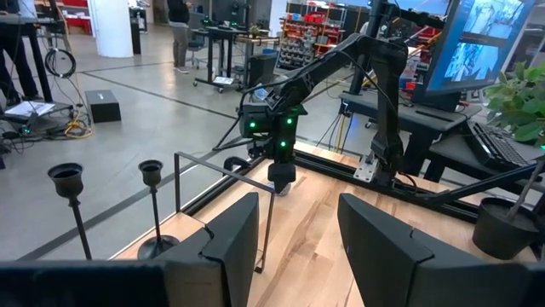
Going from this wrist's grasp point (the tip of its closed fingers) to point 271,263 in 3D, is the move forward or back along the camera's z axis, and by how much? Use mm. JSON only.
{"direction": "forward", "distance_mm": 460}

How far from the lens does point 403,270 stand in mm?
63

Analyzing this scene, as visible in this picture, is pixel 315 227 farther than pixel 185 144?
No

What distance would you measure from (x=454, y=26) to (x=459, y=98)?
448 millimetres

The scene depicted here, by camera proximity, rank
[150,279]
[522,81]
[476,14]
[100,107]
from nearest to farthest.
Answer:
[150,279] < [522,81] < [476,14] < [100,107]

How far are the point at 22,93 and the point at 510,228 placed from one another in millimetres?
3328

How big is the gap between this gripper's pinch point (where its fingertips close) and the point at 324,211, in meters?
0.665

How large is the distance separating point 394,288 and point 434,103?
4.859 feet

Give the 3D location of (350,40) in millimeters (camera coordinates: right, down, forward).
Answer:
(164, -251, 601)

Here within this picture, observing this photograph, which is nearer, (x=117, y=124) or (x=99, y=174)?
(x=99, y=174)

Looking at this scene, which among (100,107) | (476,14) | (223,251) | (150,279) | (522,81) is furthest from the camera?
(100,107)

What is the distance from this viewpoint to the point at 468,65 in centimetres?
119.2

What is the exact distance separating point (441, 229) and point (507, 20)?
1.151 meters

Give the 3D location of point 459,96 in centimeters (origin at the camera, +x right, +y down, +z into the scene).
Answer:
(86.9, -27.7, 129.1)

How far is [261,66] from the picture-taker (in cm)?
330.7

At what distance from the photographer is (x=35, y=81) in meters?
2.423

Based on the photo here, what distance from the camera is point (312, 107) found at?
11.838 feet

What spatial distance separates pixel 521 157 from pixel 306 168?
29.79 inches

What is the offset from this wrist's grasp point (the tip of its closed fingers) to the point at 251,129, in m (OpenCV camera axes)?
(-0.060, -0.075, 0.479)

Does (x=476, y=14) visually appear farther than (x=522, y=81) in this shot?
Yes

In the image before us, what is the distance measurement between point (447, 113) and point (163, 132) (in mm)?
2168

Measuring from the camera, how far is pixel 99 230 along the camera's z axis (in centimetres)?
142.7

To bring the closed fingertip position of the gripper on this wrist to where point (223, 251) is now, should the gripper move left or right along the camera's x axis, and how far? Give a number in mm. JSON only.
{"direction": "left", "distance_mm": 22}

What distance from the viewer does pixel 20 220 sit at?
1.440 m

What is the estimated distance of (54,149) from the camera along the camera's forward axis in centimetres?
205.0

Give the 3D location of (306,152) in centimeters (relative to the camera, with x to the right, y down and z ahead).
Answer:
(11.8, -1.3, 105.7)

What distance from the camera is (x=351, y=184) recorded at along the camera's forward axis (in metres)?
0.888
